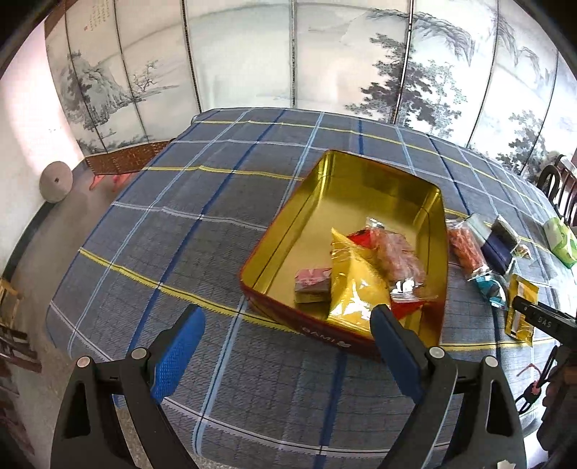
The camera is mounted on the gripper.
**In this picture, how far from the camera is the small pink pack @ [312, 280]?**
19.0 cm

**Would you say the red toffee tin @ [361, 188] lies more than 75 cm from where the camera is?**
nope

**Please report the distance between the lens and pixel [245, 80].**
83.9 cm

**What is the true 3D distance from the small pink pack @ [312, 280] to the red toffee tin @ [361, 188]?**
19.3 cm

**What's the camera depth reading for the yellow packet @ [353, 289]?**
16.1 cm

